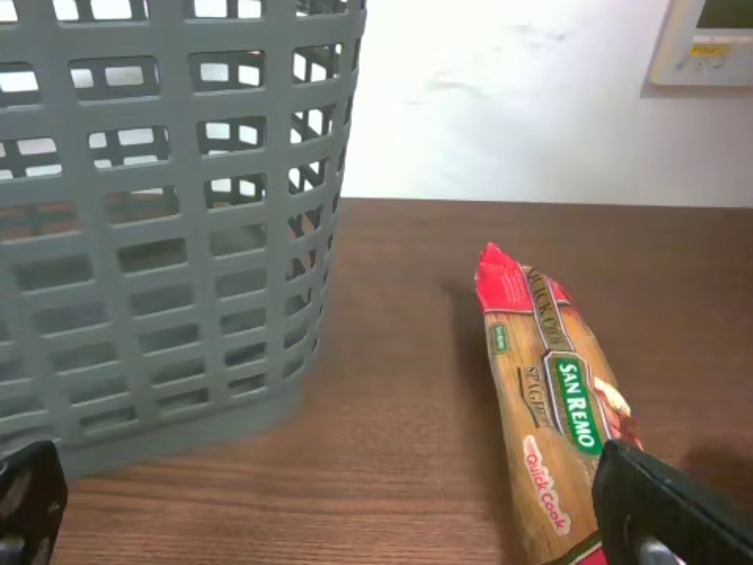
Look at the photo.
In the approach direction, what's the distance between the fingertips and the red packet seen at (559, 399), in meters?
0.16 m in the pointing direction.
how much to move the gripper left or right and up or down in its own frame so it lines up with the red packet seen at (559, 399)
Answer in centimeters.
It's 12 cm right and 11 cm down in the gripper's frame.
